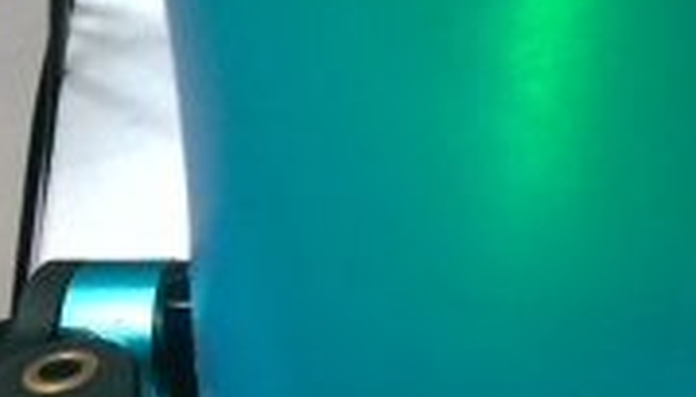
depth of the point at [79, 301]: 9.2 cm
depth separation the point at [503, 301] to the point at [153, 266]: 4.7 cm
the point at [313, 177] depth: 5.2 cm
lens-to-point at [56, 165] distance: 25.4 cm
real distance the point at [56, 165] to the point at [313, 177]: 21.9 cm
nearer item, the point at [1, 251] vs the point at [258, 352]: The point at [258, 352]
